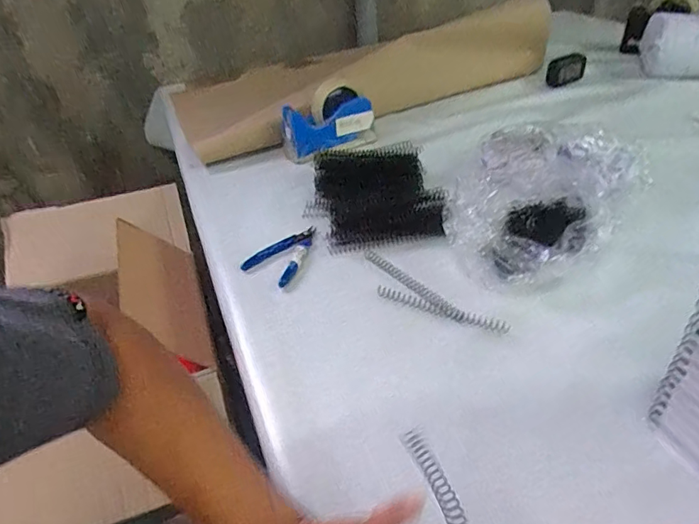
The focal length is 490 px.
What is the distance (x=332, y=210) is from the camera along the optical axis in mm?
699

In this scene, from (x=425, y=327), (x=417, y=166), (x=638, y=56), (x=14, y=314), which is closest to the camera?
(x=14, y=314)

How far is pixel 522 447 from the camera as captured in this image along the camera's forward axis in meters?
0.41

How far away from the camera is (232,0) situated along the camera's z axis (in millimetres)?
1423

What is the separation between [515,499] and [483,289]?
0.24 m

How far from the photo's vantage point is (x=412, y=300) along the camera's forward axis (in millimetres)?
561

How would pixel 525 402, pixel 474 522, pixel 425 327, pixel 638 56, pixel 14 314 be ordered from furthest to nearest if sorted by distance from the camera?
pixel 638 56 > pixel 425 327 > pixel 525 402 > pixel 474 522 > pixel 14 314

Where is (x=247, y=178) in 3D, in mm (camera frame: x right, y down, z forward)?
(-172, -142, 830)

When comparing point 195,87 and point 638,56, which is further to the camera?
point 195,87

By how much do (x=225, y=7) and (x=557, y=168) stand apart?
114.3 centimetres

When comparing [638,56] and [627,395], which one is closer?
[627,395]

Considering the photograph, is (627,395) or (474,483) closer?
(474,483)

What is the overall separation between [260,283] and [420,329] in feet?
0.68

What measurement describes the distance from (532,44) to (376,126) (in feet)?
1.34

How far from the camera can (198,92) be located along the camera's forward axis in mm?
1262

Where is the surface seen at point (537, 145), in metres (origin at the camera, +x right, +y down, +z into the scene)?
(0.265, -0.164, 0.692)

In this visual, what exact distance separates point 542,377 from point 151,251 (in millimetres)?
661

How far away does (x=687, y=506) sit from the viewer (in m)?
0.36

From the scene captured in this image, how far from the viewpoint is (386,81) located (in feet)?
3.17

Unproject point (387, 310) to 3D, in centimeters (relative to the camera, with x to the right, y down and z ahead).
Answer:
(4.3, 5.4, 55.5)

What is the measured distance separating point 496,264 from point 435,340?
0.12 m

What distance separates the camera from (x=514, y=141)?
71.6 cm

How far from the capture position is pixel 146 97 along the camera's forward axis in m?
1.24
